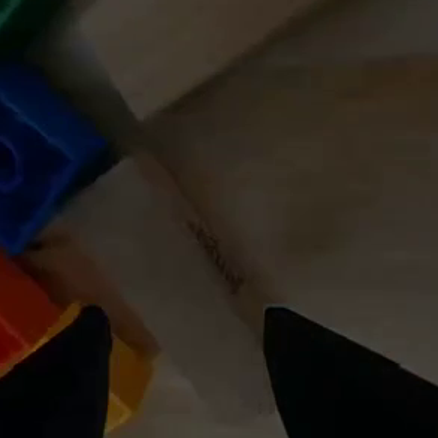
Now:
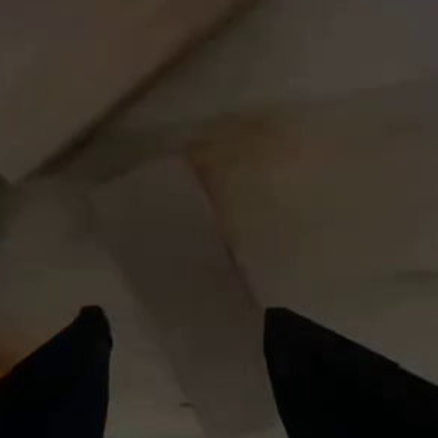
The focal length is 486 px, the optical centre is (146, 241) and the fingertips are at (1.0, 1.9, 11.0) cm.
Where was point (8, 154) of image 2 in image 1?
[138, 85]
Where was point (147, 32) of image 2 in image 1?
out of view
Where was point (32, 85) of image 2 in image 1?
[176, 7]
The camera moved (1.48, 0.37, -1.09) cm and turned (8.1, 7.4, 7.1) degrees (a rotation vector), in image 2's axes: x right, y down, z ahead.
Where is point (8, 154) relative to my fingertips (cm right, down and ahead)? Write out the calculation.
Same point in image 1: (138, 85)
Lens distortion: small
With the camera's turn undone = (138, 85) rotated by (-8.1, -7.4, -7.1) degrees = (61, 162)
Disparity in x = 61 - 8 = 53 px
Pixels from centre = 61 - 146 = -85 px
Depth = (focal length * move right - pixels from centre * move ahead) / disparity = (486 * 1.48 - (-85) * (-1.09)) / 53 = (719.28 - 92.65) / 53 = 626.63 / 53 = 11.8 cm
Right of the camera = (x - centre x) * depth / focal length = (8 - 146) * 11.8 / 486 = -3.4 cm
Down from the camera = (y - centre y) * depth / focal length = (154 - 241) * 11.8 / 486 = -2.1 cm
Offset = (right, down, depth) - fingertips = (-3.4, -2.1, 11.8) - (1.0, 1.9, 11.0) = (-4.4, -4.0, 0.8) cm
Between the fingers? no
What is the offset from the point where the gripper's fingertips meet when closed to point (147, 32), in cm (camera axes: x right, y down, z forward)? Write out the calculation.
Same point in image 1: out of view, so can't triangulate
Estimated depth: about 10.6 cm
Right of the camera = (x - centre x) * depth / focal length = (147 - 146) * 10.6 / 486 = 0.0 cm
Down from the camera = (y - centre y) * depth / focal length = (32 - 241) * 10.6 / 486 = -4.6 cm
Offset = (right, down, depth) - fingertips = (0.0, -4.6, 10.6) - (1.0, 1.9, 11.0) = (-1.0, -6.5, -0.4) cm
Between the fingers? no
